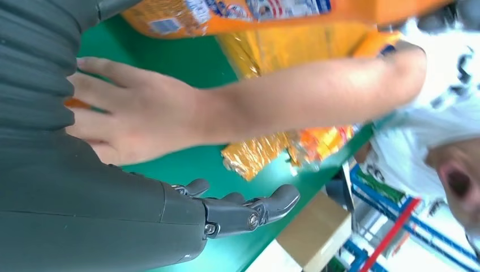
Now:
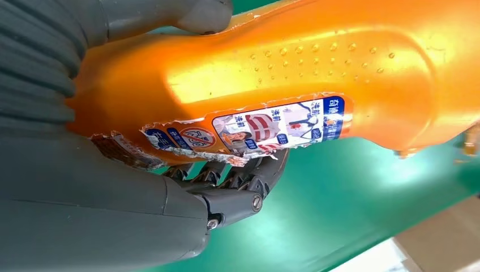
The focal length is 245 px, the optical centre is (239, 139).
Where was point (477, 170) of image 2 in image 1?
[311, 174]
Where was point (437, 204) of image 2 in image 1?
[297, 205]
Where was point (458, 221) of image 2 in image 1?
[313, 214]
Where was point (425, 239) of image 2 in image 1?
[295, 235]
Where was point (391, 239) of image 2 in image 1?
[274, 242]
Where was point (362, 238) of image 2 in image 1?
[248, 249]
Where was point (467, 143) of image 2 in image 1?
[293, 158]
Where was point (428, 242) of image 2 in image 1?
[298, 236]
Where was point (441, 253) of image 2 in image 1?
[306, 242]
